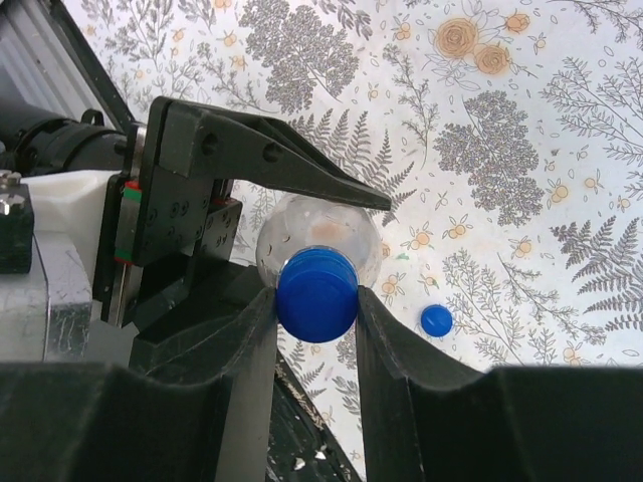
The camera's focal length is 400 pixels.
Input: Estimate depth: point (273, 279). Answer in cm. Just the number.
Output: 19.3
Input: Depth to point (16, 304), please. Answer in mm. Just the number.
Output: 85
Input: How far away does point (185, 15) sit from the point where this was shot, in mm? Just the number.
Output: 460
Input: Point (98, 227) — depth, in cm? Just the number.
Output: 13.6
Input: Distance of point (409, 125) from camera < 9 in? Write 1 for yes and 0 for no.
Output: 0
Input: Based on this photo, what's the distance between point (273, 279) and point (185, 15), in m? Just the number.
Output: 0.415
